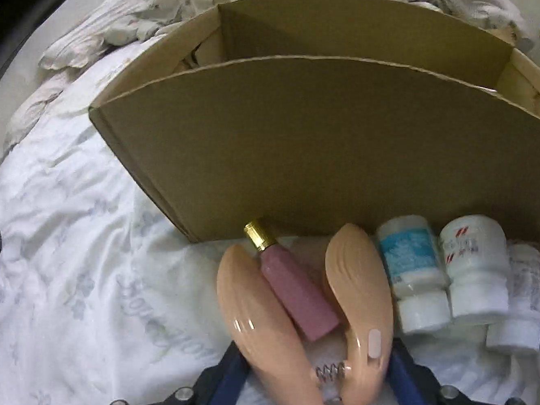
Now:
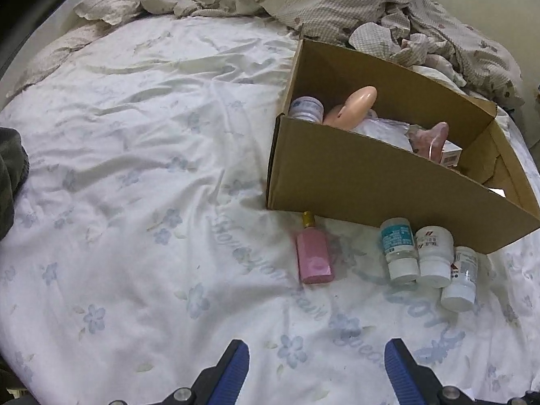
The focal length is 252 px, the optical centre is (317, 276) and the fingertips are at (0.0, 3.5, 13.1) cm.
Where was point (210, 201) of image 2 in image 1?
[125, 249]
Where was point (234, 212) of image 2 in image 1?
[141, 265]
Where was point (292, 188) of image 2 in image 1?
[203, 206]
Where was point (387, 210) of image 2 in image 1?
[385, 203]
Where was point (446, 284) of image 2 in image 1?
[497, 321]
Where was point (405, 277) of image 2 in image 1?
[423, 327]
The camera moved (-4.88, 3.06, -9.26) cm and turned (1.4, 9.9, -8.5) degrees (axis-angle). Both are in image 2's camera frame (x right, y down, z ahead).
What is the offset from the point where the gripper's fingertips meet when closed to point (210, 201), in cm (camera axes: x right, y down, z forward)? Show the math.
In image 1: (125, 249)
Lens distortion: too large to triangulate
Depth by eye ≈ 19.2 cm
Right of the camera ≈ -9.0 cm
Down from the camera ≈ -6.3 cm
From the fingertips = (right, down, depth) - fingertips = (-9.0, -6.3, 19.2) - (0.0, 3.5, 13.1) = (-9.0, -9.8, 6.1) cm
Would the fingertips close on that exact spot? no
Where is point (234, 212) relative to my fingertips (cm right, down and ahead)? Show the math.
In image 1: (141, 265)
Lens distortion: too large to triangulate
Depth by eye ≈ 19.4 cm
Right of the camera ≈ -6.8 cm
Down from the camera ≈ -5.3 cm
From the fingertips = (right, down, depth) - fingertips = (-6.8, -5.3, 19.4) - (0.0, 3.5, 13.1) = (-6.8, -8.8, 6.3) cm
Would the fingertips close on that exact spot? no
